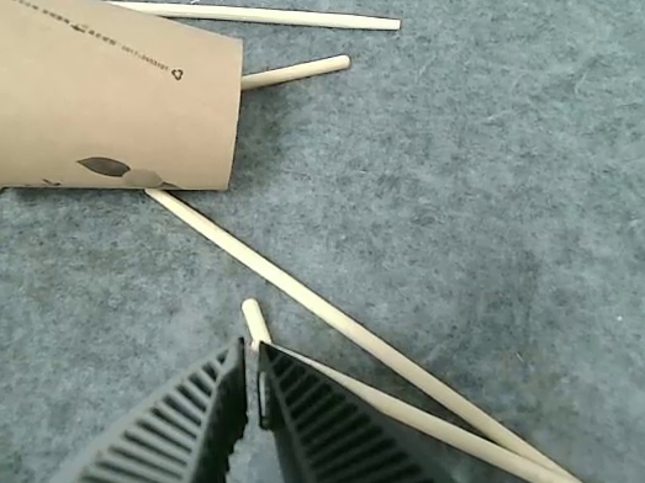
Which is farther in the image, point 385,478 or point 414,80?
point 414,80

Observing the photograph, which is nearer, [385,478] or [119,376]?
[385,478]

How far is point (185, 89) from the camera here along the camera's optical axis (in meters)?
0.142

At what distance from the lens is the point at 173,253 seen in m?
0.161

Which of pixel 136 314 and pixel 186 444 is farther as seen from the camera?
pixel 136 314

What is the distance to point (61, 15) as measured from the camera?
0.132 metres

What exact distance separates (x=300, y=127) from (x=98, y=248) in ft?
0.239

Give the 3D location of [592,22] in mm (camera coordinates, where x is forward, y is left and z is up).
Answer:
(207, -96, 78)

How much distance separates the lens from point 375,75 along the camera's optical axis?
19.0cm

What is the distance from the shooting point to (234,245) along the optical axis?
0.530 feet

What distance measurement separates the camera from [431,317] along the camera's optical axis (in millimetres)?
165

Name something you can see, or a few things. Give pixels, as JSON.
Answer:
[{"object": "chopstick", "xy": [403, 414]}]

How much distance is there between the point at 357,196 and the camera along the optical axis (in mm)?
175

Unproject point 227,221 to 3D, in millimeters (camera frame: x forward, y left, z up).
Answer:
(167, 29, 6)

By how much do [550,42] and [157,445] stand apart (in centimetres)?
18.5

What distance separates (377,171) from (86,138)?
0.284 feet

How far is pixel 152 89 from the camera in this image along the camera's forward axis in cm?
13.9

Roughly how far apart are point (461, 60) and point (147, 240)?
0.396 feet
